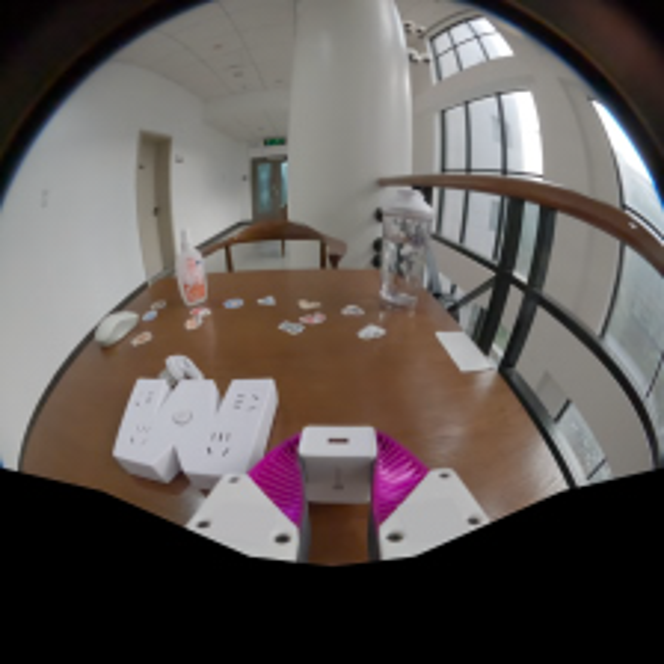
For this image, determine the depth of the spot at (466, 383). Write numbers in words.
twenty-nine centimetres
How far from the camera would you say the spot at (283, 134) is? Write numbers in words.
five hundred twenty-eight centimetres
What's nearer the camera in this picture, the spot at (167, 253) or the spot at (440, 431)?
the spot at (440, 431)
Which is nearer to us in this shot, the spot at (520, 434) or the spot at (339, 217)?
the spot at (520, 434)
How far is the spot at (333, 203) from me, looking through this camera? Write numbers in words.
one hundred thirty-seven centimetres
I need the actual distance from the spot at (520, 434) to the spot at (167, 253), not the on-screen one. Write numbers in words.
four hundred seven centimetres
